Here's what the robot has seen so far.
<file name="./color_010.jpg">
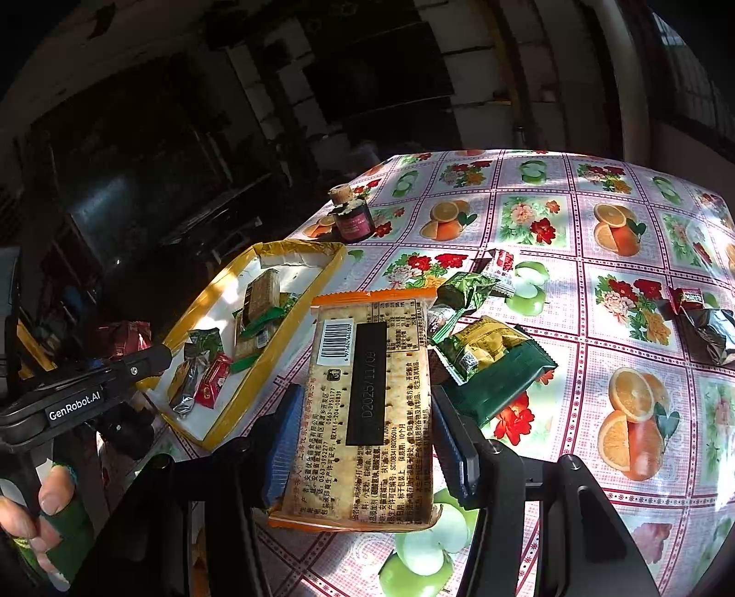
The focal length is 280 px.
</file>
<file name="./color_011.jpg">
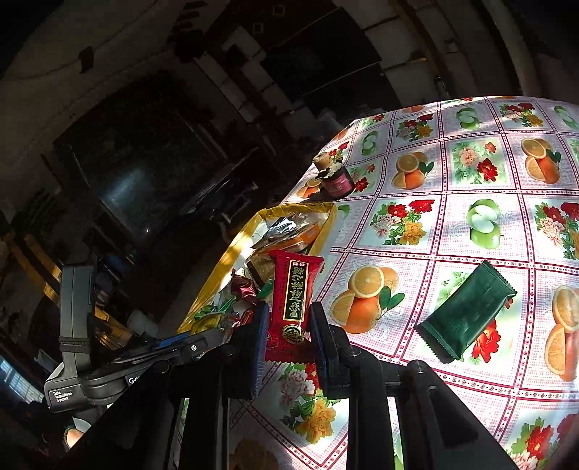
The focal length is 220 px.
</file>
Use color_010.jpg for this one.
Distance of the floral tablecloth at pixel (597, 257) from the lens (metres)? 0.233 m
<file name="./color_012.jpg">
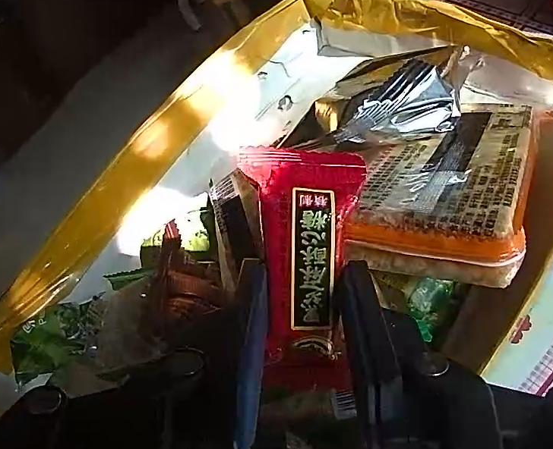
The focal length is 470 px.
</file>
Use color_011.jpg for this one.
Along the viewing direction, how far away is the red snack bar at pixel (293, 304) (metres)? 0.115 m
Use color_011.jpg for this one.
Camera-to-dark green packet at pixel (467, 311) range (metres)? 0.139 m
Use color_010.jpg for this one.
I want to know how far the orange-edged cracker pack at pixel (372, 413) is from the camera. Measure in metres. 0.107 m
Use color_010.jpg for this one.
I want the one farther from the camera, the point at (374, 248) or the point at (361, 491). the point at (374, 248)
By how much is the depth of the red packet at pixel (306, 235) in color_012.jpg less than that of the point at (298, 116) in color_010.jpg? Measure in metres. 2.208 m
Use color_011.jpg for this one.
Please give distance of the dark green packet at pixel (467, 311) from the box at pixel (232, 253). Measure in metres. 0.387 m
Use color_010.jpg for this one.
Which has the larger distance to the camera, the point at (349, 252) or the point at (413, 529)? the point at (349, 252)
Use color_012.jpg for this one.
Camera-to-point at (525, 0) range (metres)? 0.237 m
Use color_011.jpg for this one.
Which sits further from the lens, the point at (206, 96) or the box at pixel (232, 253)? the point at (206, 96)
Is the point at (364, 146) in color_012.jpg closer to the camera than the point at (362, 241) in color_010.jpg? yes
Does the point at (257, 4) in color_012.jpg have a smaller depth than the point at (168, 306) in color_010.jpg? yes
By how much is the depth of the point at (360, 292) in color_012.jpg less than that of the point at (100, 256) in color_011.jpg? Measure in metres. 2.006 m
